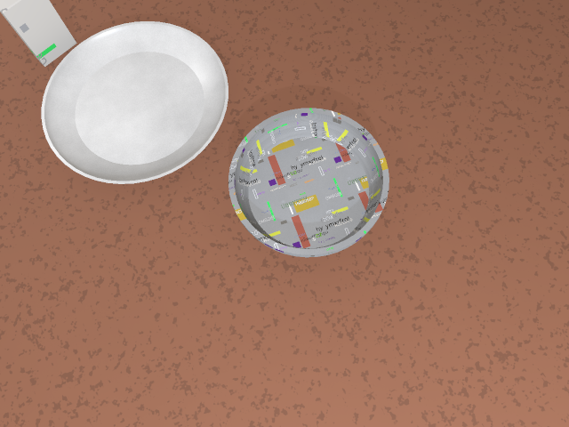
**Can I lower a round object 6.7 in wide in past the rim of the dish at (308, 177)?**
No.

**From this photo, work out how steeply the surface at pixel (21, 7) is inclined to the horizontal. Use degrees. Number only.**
90

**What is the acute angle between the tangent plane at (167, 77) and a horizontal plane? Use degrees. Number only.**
0

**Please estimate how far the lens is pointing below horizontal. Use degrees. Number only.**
69

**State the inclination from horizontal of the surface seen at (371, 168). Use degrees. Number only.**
66

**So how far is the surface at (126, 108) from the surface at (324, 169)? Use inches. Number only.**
6.5

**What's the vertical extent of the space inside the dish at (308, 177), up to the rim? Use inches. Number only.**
0.9

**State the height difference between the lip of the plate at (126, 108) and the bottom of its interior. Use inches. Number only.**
0.5

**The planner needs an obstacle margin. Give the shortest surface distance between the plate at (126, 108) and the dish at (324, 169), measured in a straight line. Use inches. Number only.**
1.1

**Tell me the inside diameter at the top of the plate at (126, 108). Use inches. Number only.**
5.5

